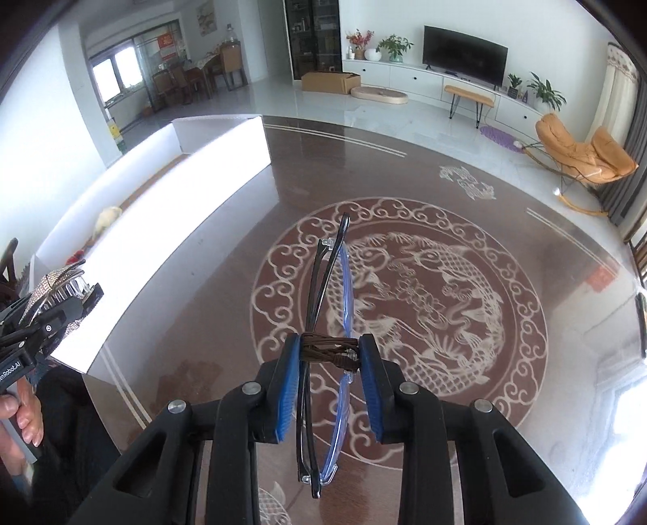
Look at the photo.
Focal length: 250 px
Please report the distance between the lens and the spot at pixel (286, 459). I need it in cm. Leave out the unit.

17.5

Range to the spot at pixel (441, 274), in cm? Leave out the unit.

27.3

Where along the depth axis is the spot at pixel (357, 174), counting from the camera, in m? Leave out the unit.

0.391

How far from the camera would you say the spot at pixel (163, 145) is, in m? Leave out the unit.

0.438

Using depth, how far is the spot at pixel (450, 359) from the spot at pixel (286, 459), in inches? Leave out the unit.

7.2

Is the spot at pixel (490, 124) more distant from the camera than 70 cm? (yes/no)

Yes.

